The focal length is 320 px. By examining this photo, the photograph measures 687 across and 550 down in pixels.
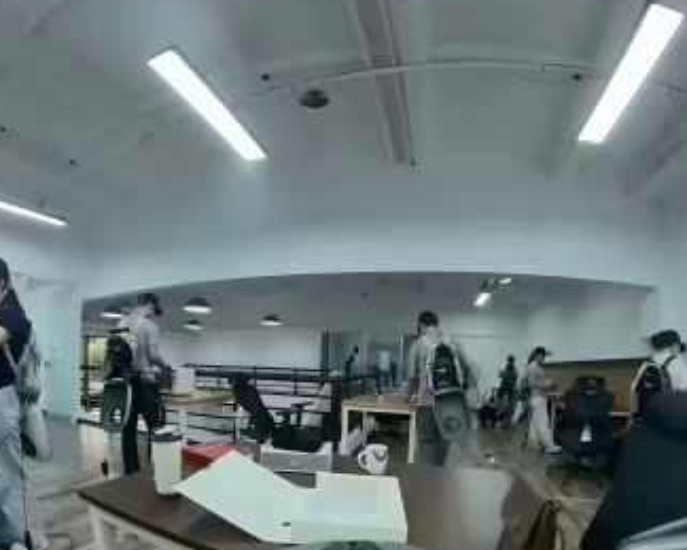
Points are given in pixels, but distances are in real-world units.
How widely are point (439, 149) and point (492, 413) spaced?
3932 millimetres

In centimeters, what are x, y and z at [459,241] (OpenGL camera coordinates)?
(118.1, 38.5, -331.1)

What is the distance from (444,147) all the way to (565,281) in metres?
1.889

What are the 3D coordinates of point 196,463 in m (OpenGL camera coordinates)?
(-0.546, -0.646, -0.945)

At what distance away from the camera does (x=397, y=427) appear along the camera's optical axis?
420.8cm

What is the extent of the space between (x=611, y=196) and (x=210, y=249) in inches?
187.40

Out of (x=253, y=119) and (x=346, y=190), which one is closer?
(x=253, y=119)

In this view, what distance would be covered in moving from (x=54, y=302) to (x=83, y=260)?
2.864 feet

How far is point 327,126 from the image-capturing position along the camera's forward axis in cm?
342.0

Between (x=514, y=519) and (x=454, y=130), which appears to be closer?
(x=514, y=519)

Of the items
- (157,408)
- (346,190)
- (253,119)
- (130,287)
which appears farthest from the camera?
(130,287)

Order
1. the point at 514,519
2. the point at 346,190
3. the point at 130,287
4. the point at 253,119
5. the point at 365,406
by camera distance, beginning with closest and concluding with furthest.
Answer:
1. the point at 514,519
2. the point at 365,406
3. the point at 253,119
4. the point at 346,190
5. the point at 130,287

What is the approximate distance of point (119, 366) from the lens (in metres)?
2.202

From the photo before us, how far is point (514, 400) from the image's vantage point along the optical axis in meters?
4.467

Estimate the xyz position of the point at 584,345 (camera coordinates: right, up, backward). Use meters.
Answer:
(3.209, -0.730, -3.617)

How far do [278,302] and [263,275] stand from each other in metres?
1.568

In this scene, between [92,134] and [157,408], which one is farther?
[92,134]

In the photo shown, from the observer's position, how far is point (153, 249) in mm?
4478

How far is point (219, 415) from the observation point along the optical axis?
3.539 meters

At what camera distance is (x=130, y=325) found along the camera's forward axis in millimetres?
2443

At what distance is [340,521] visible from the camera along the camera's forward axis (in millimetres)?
499

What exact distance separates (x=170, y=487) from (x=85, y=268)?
563.0 cm

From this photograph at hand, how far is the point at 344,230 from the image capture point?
370.6 centimetres
